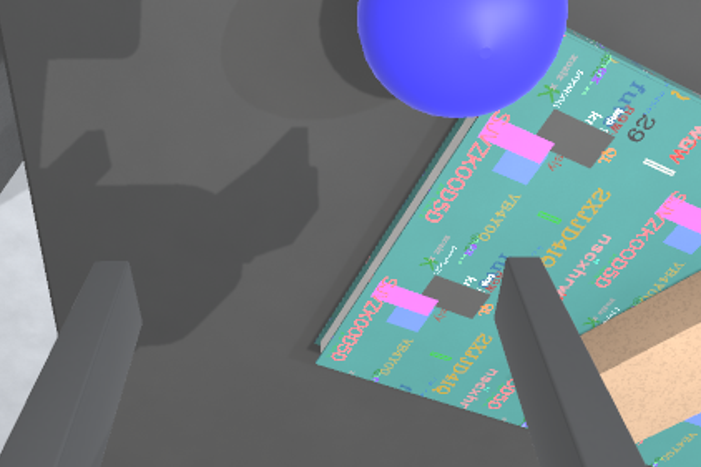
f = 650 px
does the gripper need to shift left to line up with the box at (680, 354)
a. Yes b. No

b.

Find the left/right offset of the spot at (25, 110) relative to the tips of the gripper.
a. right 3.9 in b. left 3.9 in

b.

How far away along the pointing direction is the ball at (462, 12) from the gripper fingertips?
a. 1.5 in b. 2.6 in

b.

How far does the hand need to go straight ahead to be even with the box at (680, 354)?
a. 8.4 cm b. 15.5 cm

a.

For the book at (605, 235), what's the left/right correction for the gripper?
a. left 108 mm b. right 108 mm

b.

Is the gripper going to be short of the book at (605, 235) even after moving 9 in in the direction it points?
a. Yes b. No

b.

